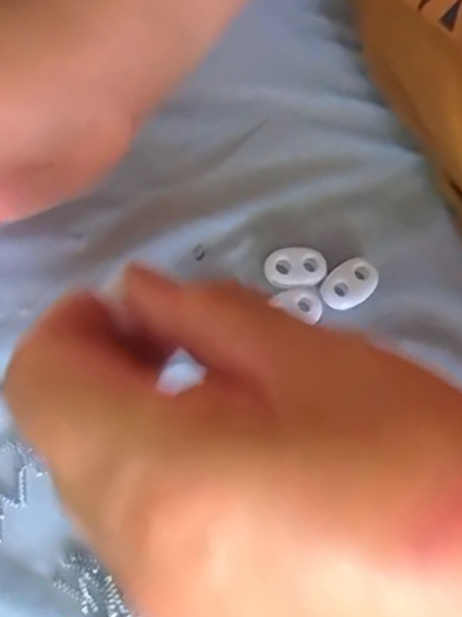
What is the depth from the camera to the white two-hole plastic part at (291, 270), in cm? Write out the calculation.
Edges: (263, 269), (326, 264)
Actual span across the view ≈ 2.3 cm
Apparent span = √((326 − 263)² + (269 − 264)²) = 63 px
Focal length ≈ 610 px
Depth = focal length × actual span / apparent span = 610 × 2.3 / 63 = 22.3 cm
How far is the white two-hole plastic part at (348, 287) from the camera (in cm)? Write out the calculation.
Edges: (326, 304), (372, 264)
Actual span across the view ≈ 2.2 cm
Apparent span = √((372 − 326)² + (304 − 264)²) = 61 px
Depth = focal length × actual span / apparent span = 610 × 2.2 / 61 = 22.0 cm
